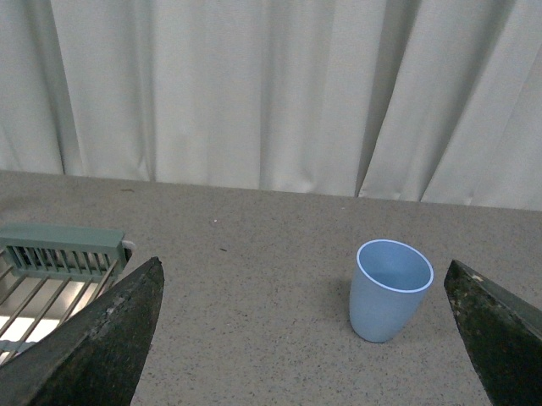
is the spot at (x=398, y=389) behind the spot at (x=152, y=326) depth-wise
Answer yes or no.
yes

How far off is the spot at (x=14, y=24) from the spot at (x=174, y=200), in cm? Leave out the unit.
36.3

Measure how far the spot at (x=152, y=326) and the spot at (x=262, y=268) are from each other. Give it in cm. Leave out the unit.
39.5

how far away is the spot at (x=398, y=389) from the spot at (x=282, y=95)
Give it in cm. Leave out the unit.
45.4

